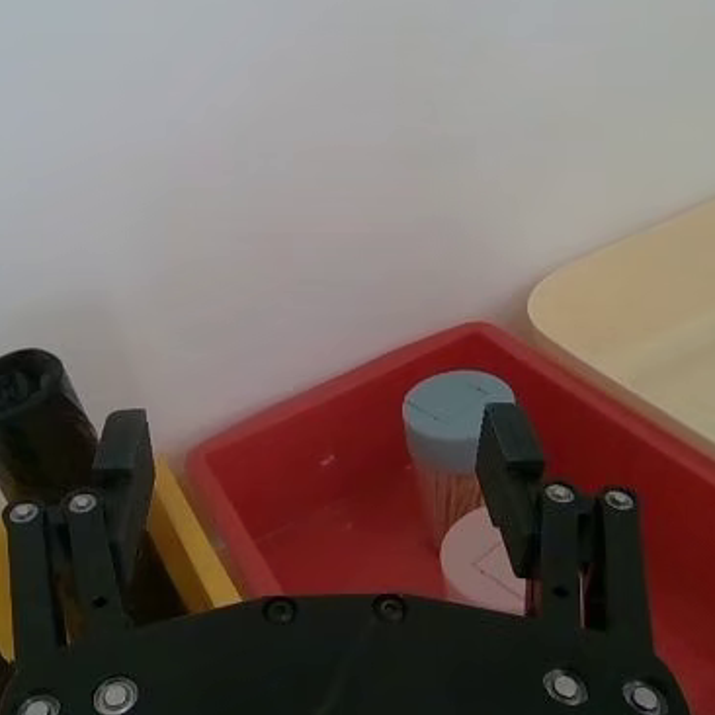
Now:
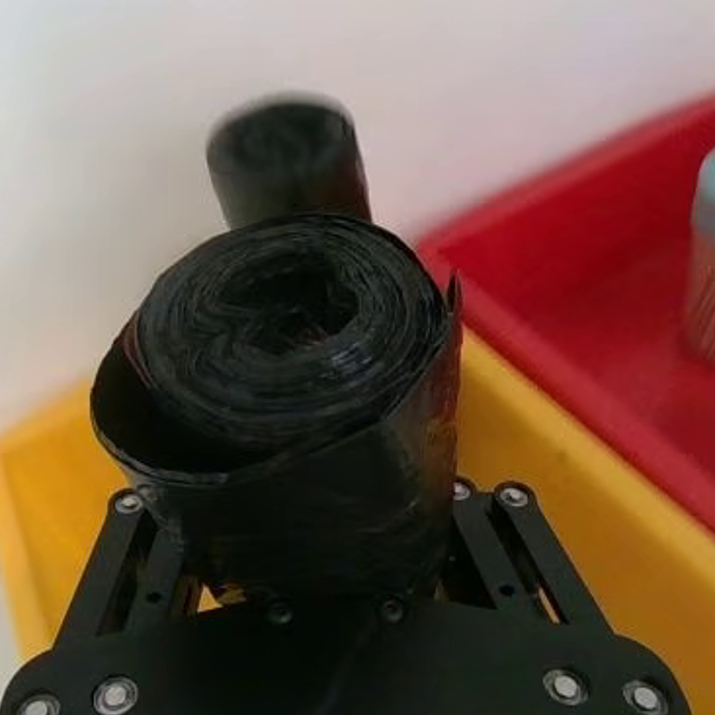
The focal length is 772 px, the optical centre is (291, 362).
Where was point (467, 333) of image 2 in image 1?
[198, 536]
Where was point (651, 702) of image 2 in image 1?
on the gripper
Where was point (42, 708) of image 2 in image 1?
on the gripper
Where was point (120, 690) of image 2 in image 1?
on the gripper
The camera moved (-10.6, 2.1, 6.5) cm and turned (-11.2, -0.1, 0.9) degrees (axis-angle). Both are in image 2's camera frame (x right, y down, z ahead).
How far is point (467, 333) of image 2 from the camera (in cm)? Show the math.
In image 1: (198, 536)
Lens distortion: small
Without the rotation = (198, 536) rotated by (11.2, 0.1, -0.9) degrees = (203, 384)
Disparity in x = 203 - 467 = -264 px
Pixels from centre = 203 - 291 = -88 px
Depth = (focal length * move right - pixels from centre * move ahead) / disparity = (772 * (-10.6) - (-88) * 6.5) / (-264) = (-8183.2 - (-572)) / (-264) = -7611.2 / (-264) = 28.8 cm
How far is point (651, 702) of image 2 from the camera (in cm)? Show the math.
In image 1: it moves with the camera, so can't triangulate
Depth by eye ≈ 10.2 cm
